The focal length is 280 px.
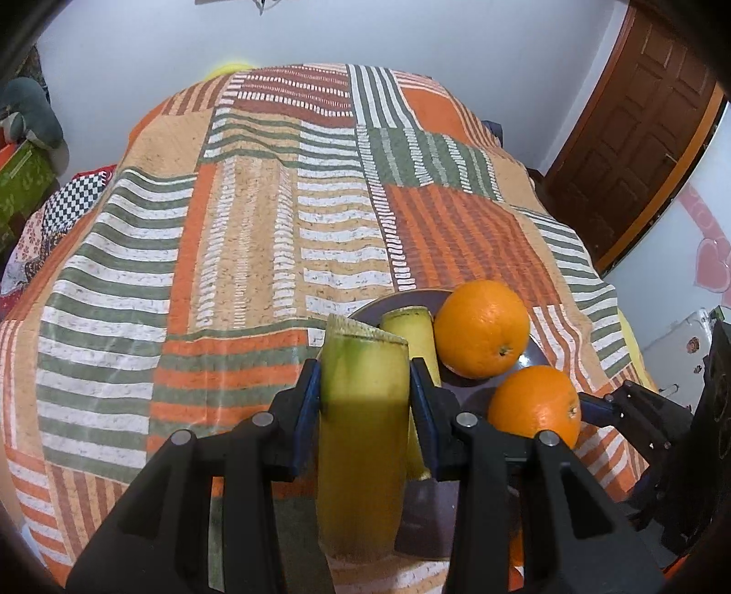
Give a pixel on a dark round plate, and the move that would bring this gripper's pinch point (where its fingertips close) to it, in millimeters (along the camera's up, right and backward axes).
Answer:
(378, 308), offset (25, 8, -65)

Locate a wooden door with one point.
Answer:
[640, 136]

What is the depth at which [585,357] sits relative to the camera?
22.5 cm

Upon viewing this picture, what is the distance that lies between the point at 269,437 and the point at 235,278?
0.157m

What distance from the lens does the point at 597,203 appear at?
134.6 cm

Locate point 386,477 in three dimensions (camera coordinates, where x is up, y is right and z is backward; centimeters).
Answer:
(-7.0, 0.7, -9.2)

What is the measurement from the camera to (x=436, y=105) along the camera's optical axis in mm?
440

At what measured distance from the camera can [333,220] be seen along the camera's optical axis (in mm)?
250

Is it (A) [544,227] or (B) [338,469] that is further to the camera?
(A) [544,227]

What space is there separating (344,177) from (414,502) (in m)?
0.304

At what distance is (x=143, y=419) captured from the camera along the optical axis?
0.125 m

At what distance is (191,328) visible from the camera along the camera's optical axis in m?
0.176

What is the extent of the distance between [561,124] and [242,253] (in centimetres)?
228.5

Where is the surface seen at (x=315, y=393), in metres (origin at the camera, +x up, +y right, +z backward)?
(-0.037, -0.019, -0.099)

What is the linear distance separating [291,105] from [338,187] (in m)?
0.172

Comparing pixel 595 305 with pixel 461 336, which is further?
pixel 595 305

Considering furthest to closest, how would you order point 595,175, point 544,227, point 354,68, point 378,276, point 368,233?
point 595,175 > point 354,68 > point 544,227 > point 368,233 > point 378,276

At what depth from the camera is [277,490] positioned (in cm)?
13.0

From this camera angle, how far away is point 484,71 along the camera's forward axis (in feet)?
3.323
